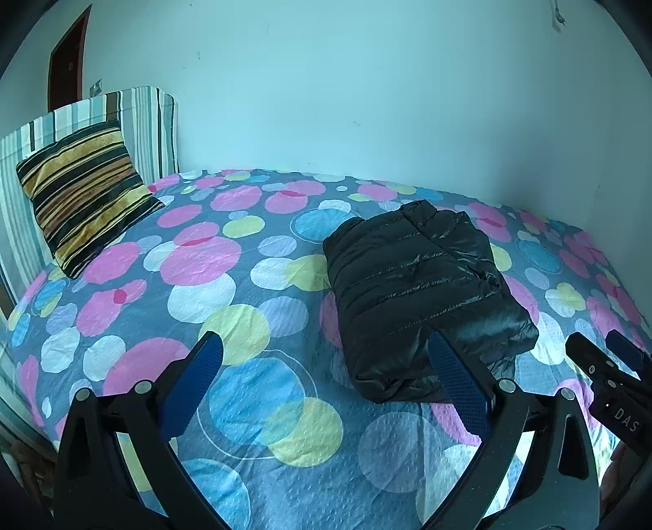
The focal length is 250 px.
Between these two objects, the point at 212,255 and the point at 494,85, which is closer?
the point at 212,255

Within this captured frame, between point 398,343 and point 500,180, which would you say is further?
point 500,180

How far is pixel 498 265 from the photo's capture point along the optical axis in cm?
46.2

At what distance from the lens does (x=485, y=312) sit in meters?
0.187

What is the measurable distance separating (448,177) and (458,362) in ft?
2.746

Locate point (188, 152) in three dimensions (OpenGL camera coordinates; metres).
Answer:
(-0.596, 0.480, -0.889)

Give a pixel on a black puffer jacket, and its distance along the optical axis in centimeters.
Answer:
(424, 294), 22.3 centimeters

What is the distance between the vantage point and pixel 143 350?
0.261 meters

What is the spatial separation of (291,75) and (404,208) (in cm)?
66.3

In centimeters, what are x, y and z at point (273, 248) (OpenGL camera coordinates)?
(-10.4, 3.0, -48.3)

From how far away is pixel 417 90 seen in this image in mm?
617

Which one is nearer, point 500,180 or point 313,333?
point 313,333

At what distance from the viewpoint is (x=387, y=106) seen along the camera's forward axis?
2.202 ft

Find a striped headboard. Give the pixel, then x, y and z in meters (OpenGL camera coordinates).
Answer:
(147, 122), at (-0.689, 0.539, -0.664)

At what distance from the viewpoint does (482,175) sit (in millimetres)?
715

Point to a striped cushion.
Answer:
(82,196)

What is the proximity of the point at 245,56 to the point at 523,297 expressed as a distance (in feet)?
3.528

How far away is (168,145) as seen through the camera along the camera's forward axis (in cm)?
81.7

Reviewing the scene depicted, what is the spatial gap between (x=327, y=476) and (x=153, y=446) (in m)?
0.200

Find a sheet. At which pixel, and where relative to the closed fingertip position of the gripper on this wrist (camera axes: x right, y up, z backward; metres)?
[245,310], offset (-0.118, -0.033, -0.216)

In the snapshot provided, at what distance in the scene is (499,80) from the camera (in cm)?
50.7
